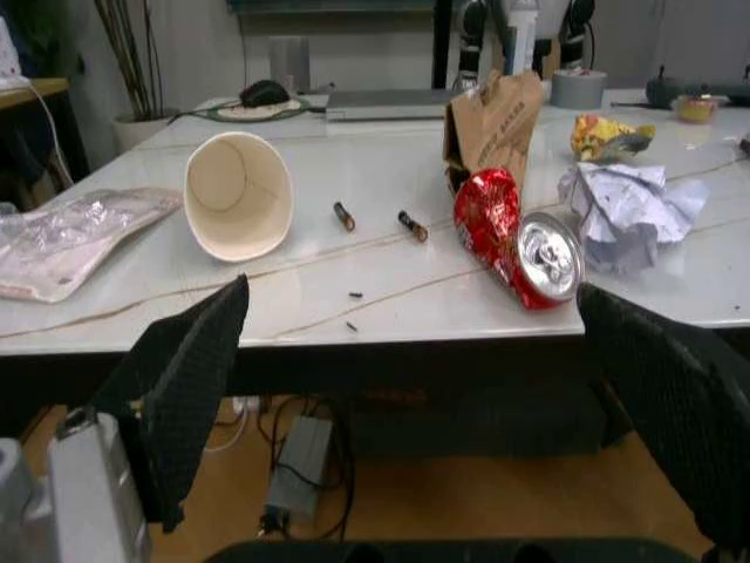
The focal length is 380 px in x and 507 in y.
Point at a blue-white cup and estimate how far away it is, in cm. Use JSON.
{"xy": [240, 195], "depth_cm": 35.1}
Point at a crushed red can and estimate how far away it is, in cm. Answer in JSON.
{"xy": [516, 242], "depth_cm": 27.1}
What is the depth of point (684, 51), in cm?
141.5
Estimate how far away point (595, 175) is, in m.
0.324
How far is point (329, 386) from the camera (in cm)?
27.0
